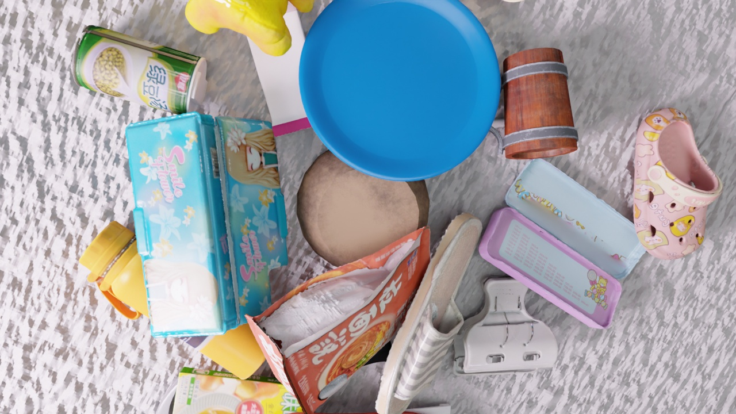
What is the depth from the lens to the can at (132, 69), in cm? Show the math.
Edge pixels: (74, 52), (205, 89)
Physical span across the view ≈ 14.5 cm
Span in the image = √((205 - 74)² + (89 - 52)²) = 136 px
Focal length ≈ 530 px
Depth = focal length · physical span / span in the image = 530 · 14.5 / 136 = 56.5 cm
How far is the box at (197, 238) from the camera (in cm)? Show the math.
Edge pixels: (205, 114), (205, 335)
Physical span across the view ≈ 23.6 cm
Span in the image = 335 - 114 = 221 px
Depth = focal length · physical span / span in the image = 530 · 23.6 / 221 = 56.6 cm
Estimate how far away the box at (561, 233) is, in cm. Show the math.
Edge pixels: (491, 216), (620, 298)
Physical span across the view ≈ 19.7 cm
Span in the image = √((620 - 491)² + (298 - 216)²) = 153 px
Depth = focal length · physical span / span in the image = 530 · 19.7 / 153 = 68.2 cm
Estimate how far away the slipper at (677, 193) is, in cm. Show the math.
Edge pixels: (677, 109), (677, 258)
Physical span across the view ≈ 18.5 cm
Span in the image = 258 - 109 = 149 px
Depth = focal length · physical span / span in the image = 530 · 18.5 / 149 = 65.8 cm
